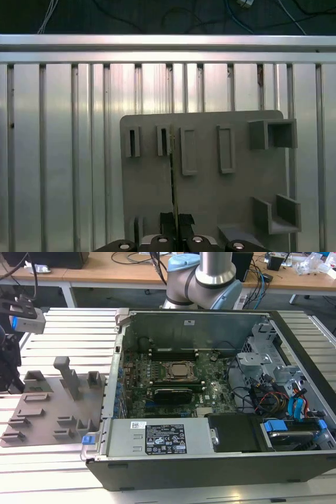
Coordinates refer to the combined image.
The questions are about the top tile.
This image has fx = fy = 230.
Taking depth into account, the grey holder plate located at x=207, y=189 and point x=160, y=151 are 7.8 cm apart.
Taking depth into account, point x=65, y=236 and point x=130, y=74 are 21.8 cm apart.
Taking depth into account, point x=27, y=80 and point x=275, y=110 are 31.6 cm apart.
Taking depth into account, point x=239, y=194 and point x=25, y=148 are 27.2 cm apart.
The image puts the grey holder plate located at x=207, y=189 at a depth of 28.5 cm.
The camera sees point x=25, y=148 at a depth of 27.9 cm.
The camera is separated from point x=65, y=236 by 27.6 cm.
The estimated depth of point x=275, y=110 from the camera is 30.0 cm.
